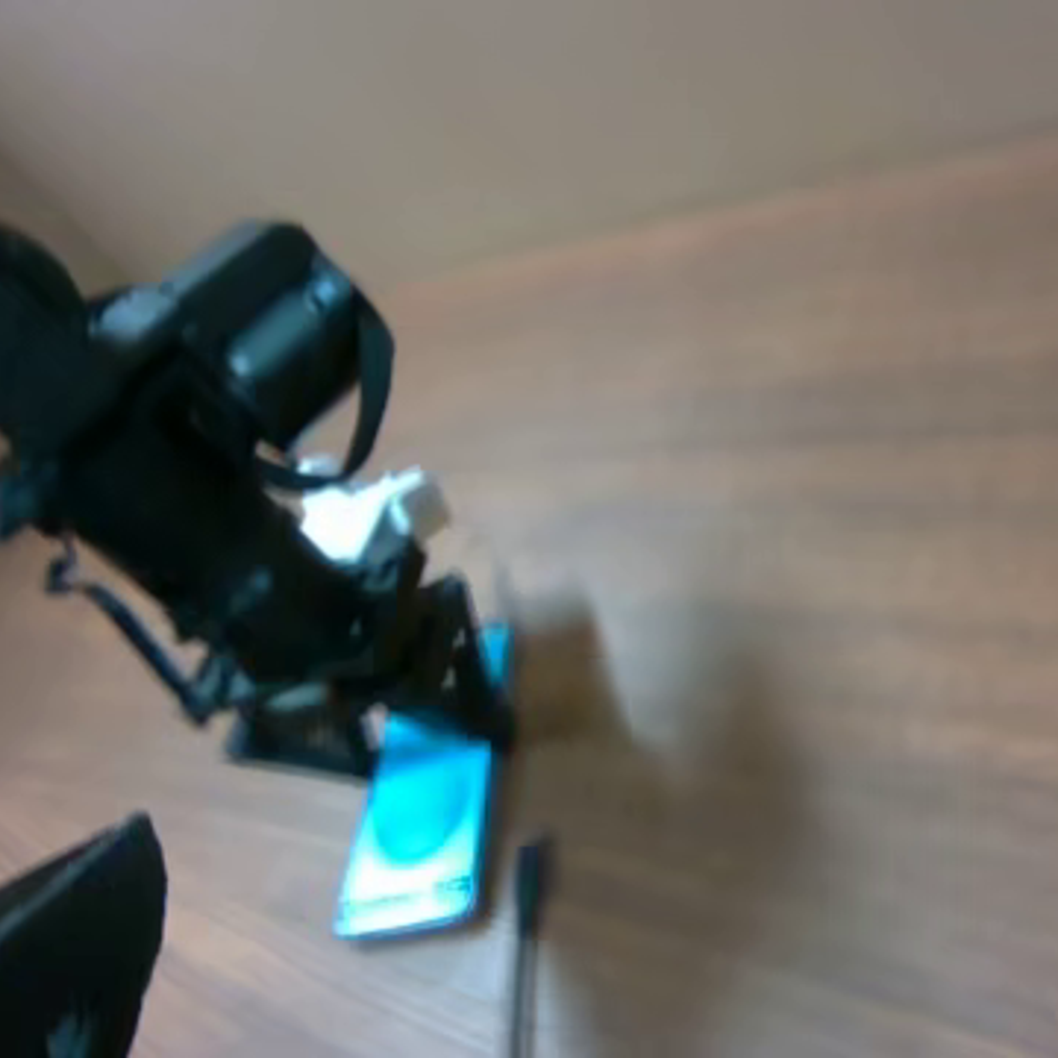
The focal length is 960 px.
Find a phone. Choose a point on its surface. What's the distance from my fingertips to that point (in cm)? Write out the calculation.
Where the fingertips would meet: pixel (620, 877), depth ≈ 9.5 cm
Phone: pixel (418, 850), depth ≈ 38.4 cm
Ahead = object depth − fingertip depth = 38.4 − 9.5 = 28.9 cm
Right of the fingertips ≈ -8.2 cm
Down from the fingertips ≈ 9.6 cm
Distance = √(ahead² + right² + down²) = √(28.9² + (-8.2)² + 9.6²) = 31.5 cm
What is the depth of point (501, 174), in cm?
70.2
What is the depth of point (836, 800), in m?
0.333
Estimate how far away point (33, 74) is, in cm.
80.2
